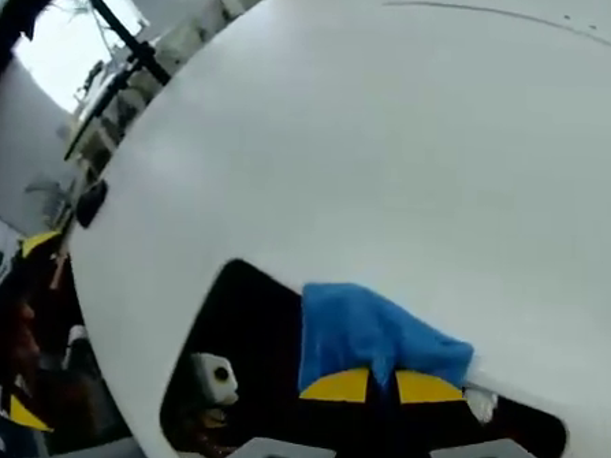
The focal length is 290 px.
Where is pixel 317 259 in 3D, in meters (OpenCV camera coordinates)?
(0.007, 0.018, 0.169)

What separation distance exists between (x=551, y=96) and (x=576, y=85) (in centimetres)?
3.6

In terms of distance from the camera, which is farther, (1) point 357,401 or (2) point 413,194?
(2) point 413,194

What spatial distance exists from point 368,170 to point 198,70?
467 mm

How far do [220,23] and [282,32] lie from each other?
14.425 ft

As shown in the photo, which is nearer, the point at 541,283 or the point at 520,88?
the point at 541,283

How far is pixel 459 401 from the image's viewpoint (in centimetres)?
7.0

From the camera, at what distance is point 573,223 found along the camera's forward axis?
10.5 cm

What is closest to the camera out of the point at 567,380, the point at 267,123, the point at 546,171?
the point at 567,380

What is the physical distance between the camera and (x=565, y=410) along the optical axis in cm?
7.2

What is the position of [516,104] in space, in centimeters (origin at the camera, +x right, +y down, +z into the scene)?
(14.4, -9.3, 15.1)

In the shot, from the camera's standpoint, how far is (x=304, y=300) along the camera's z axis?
12.6cm

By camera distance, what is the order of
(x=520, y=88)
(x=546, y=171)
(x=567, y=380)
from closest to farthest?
(x=567, y=380) < (x=546, y=171) < (x=520, y=88)

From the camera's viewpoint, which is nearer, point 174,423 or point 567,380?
point 567,380

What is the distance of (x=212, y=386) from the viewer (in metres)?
0.162

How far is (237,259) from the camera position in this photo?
195 mm

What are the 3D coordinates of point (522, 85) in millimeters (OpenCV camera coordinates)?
(159, -116, 155)

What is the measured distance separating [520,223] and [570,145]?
76 mm

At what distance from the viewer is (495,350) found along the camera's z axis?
0.104 metres

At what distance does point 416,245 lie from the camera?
145 millimetres

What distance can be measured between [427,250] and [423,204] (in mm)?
29

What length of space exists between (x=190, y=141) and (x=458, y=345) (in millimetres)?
338

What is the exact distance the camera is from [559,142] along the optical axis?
4.94 inches
